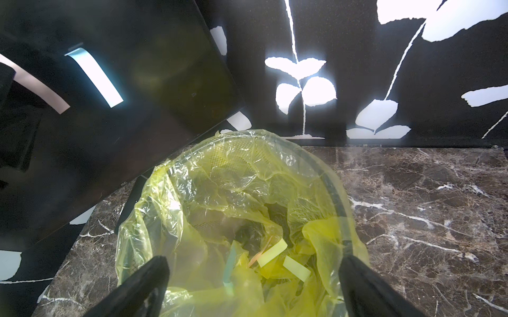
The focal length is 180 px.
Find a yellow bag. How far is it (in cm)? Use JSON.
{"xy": [246, 192], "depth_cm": 33.2}
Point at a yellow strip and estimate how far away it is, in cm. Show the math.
Location: (276, 250)
Edges: (259, 263), (285, 242)
Span in pixels = √((285 − 259)² + (263 − 242)²) = 33 px
Actual span ≈ 6.5 cm
Distance from the camera = focal length × actual span ÷ span in pixels = 180 × 6.5 ÷ 33 = 35.5 cm
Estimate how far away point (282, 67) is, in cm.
38.1
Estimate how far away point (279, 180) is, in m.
0.275
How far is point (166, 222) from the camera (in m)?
0.233
